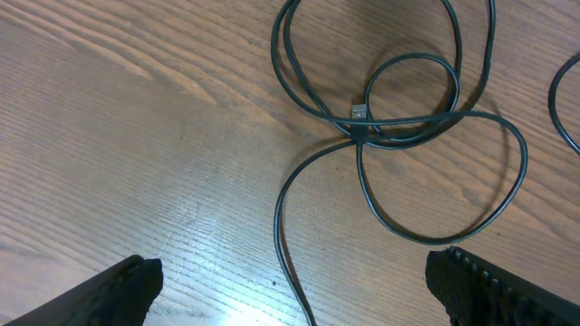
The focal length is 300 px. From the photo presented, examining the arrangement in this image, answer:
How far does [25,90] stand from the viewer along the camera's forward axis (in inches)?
10.18

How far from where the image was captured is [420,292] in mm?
272

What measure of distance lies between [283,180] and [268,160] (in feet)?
0.073

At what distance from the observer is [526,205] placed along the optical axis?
0.275 m

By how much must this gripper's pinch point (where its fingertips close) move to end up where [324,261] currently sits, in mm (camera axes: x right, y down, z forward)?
(30, 56, 174)

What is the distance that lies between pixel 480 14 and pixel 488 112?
0.304ft

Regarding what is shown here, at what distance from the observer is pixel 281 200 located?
0.266 m

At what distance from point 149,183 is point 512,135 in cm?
33.8

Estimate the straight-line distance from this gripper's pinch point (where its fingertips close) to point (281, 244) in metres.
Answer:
0.177

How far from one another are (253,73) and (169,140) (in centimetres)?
9.7

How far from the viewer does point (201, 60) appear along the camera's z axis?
0.864ft

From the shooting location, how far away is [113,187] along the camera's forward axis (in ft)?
0.860

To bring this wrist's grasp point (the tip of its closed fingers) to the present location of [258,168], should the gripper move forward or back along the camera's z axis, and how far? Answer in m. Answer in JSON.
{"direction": "forward", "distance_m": 0.171}

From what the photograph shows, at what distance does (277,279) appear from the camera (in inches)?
10.54

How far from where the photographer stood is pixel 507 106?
0.896 feet

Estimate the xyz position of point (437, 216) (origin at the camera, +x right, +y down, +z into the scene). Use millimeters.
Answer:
(134, 49, 272)

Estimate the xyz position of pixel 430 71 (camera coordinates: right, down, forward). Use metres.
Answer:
(0.127, -0.085, 0.271)

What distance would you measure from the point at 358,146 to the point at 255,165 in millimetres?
95

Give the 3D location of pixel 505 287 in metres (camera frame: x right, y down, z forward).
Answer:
(0.049, 0.029, 0.067)

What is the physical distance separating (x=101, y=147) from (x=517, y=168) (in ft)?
1.258

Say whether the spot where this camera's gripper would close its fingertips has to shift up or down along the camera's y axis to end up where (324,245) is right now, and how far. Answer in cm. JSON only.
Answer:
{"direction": "down", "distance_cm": 4.1}

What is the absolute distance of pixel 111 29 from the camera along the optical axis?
0.260 m
